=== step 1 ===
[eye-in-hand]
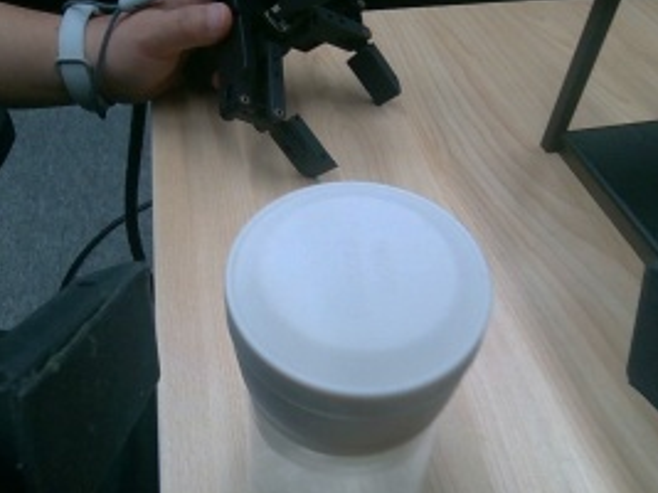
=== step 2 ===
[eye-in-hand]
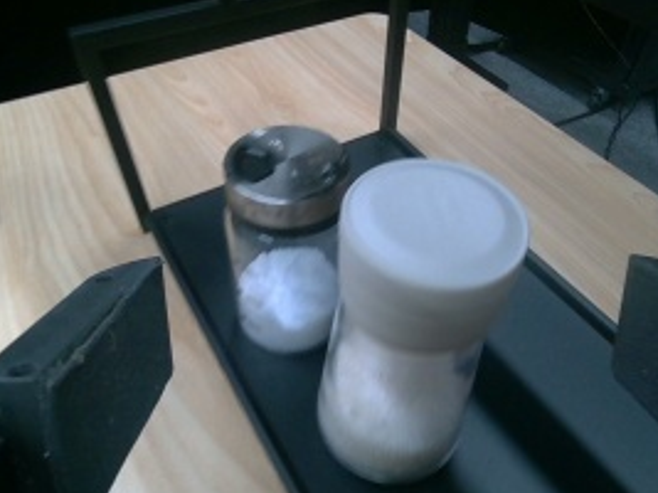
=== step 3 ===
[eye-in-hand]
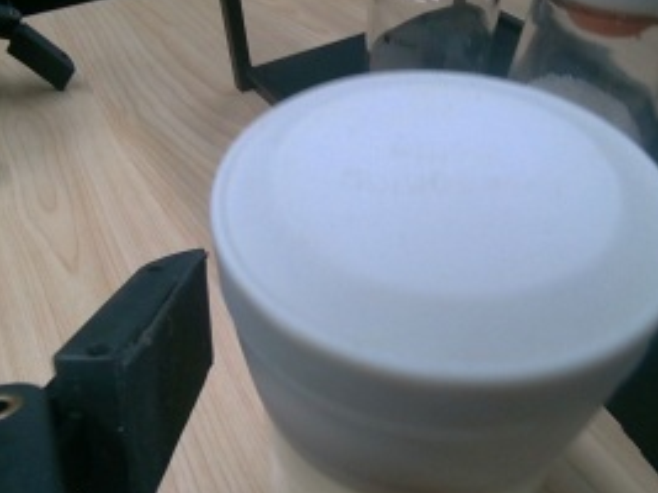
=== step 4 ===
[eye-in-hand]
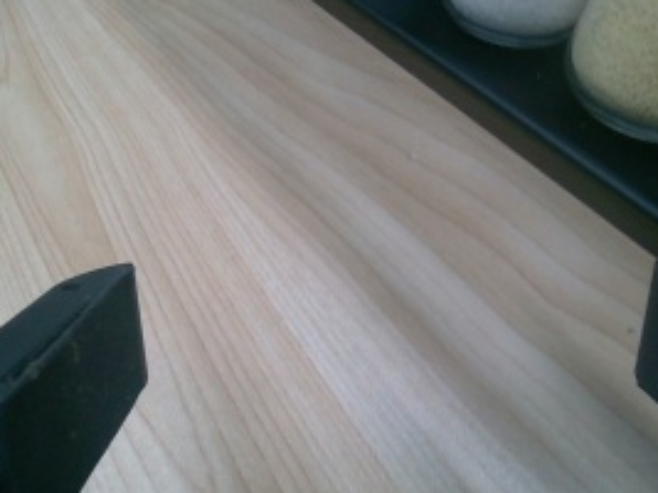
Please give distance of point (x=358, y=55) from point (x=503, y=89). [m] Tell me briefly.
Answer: As the crow flies, point (x=358, y=55) to point (x=503, y=89) is 0.062 metres.
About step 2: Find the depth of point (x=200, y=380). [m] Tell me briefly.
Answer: The z-distance from the camera to point (x=200, y=380) is 0.285 metres.
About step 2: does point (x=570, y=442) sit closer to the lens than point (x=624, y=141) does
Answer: Yes
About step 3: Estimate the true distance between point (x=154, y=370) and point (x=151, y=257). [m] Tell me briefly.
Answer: The vector from point (x=154, y=370) to point (x=151, y=257) has a length of 0.169 metres.
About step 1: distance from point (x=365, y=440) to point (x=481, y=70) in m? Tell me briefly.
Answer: The vector from point (x=365, y=440) to point (x=481, y=70) has a length of 0.361 metres.
